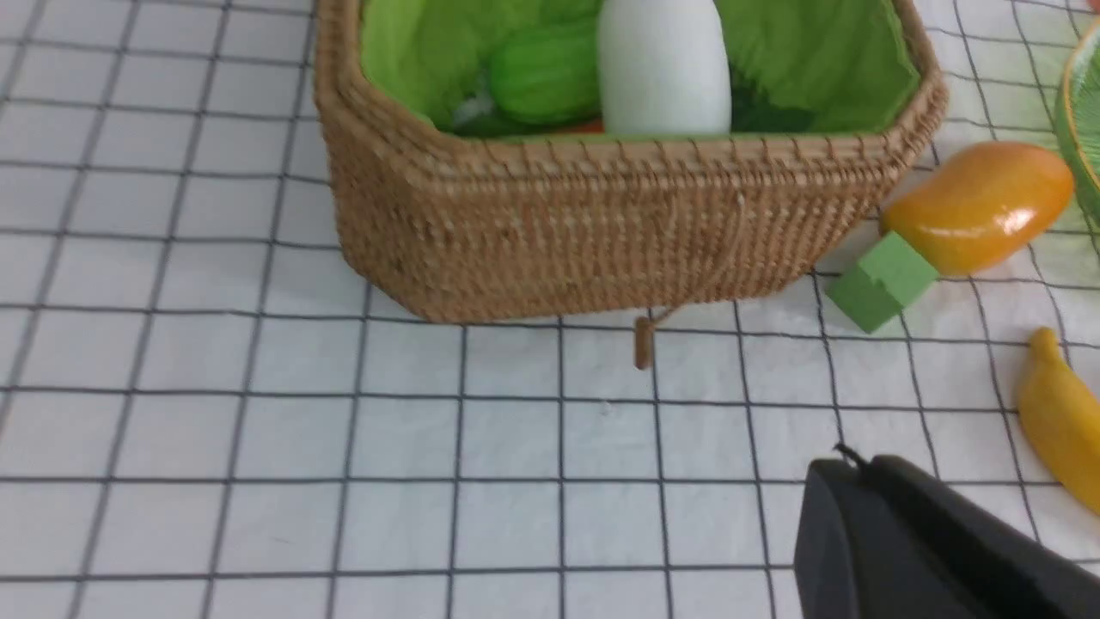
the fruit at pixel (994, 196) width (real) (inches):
2.4
